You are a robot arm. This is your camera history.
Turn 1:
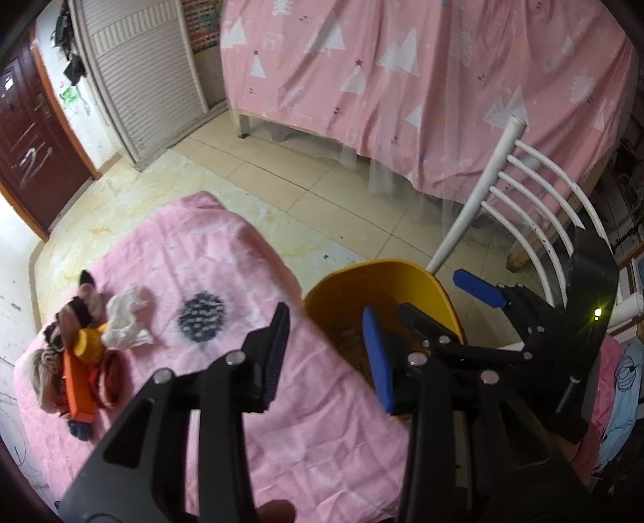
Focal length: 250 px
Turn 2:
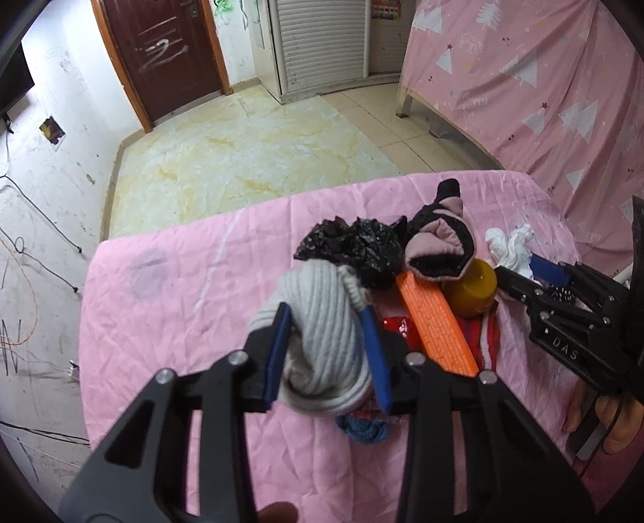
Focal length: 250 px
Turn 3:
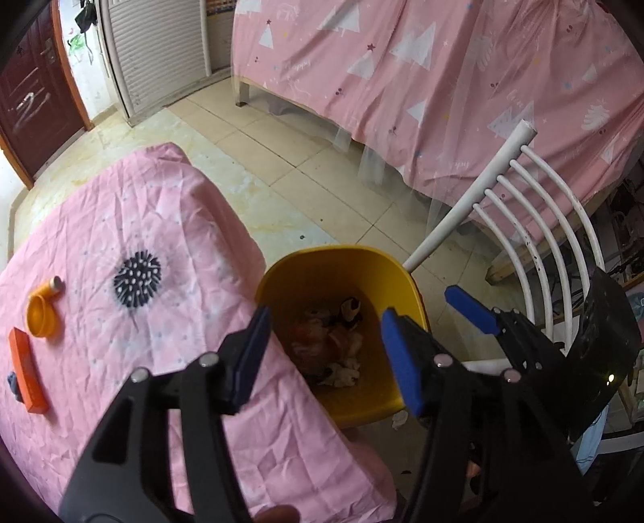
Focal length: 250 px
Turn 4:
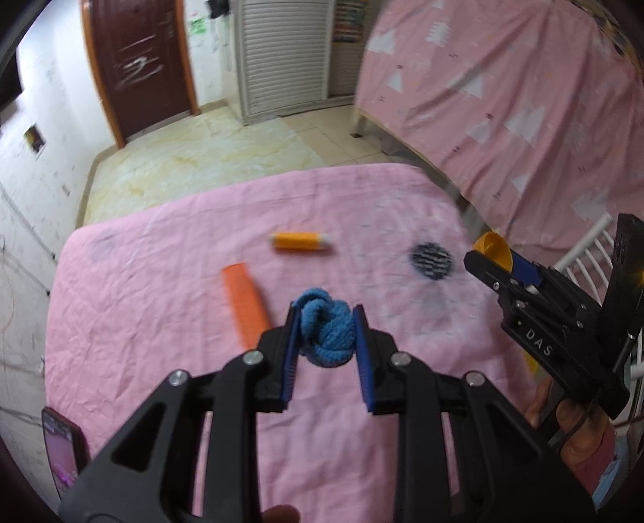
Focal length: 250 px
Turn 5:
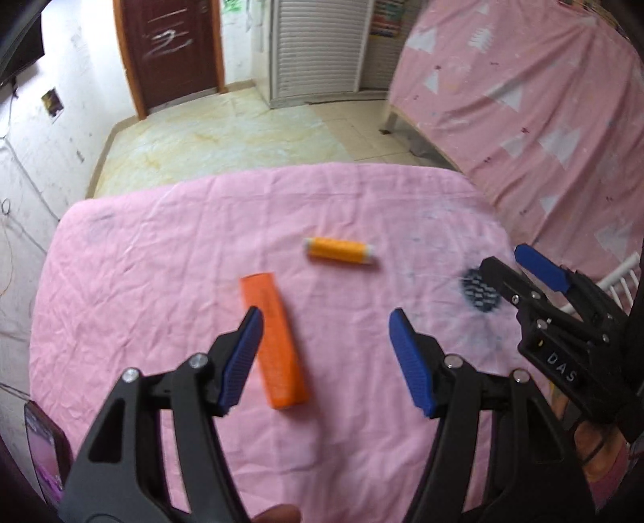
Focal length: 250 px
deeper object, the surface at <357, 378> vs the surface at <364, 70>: The surface at <364, 70>.
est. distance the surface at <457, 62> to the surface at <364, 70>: 1.051 meters.
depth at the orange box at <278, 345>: 0.143 meters.
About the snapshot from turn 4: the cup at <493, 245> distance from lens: 0.177 meters.
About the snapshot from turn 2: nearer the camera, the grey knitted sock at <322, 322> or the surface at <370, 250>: The grey knitted sock at <322, 322>.
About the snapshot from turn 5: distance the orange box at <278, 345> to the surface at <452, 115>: 1.409 meters.
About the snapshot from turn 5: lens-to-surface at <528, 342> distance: 0.086 meters.
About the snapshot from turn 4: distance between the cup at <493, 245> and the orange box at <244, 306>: 0.214 meters.
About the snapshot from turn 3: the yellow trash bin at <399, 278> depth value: 0.335 meters.
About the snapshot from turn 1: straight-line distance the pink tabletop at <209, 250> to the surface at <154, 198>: 1.509 meters.
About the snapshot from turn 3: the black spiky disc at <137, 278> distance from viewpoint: 0.158 meters.
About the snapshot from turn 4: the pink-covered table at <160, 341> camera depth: 0.183 meters.
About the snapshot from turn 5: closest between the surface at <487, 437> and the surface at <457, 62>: The surface at <487, 437>.
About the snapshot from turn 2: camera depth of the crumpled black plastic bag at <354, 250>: 0.154 meters.
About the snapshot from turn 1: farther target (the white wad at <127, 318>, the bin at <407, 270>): The bin.
